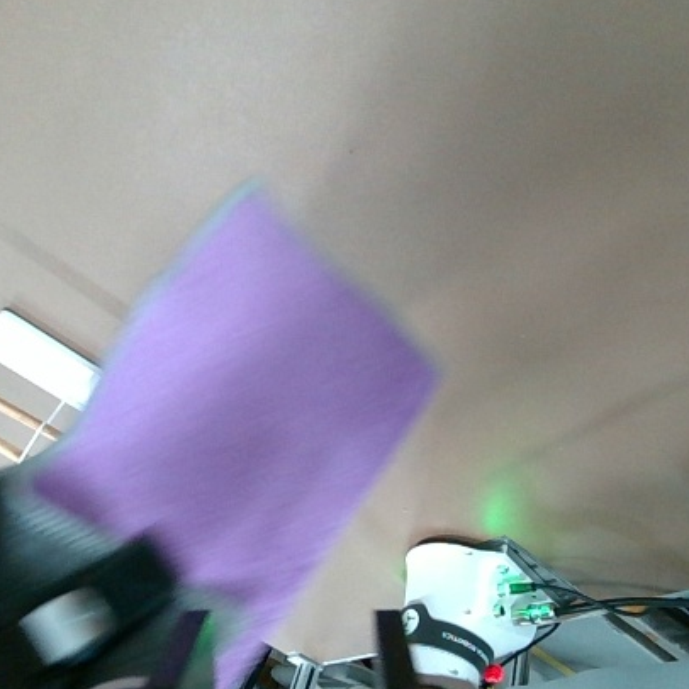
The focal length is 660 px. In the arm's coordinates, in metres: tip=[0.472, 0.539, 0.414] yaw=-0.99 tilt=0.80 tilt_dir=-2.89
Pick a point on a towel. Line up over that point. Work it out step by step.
Towel: at (245, 425)
Spot straight below the gripper: (514, 37)
Error right in the picture ≈ -0.053 m
Error up in the picture ≈ -0.033 m
Picture right, in the arm's axes = (cos(yaw), sin(yaw)) = (cos(-0.99), sin(-0.99)) = (0.549, -0.836)
Picture up, in the arm's axes = (-sin(yaw), cos(yaw)) = (0.836, 0.549)
Move = error right * picture right + error up * picture up = -0.053 * (0.549, -0.836) + (-0.033) * (0.836, 0.549) = (-0.057, 0.026) m
Target = tip + move = (0.472, 0.539) + (-0.057, 0.026) = (0.415, 0.565) m
Length of the move = sqrt((-0.057)^2 + 0.026^2) = 0.063 m
Already lined up (within 0.02 m)? 0.063 >= 0.02, so no
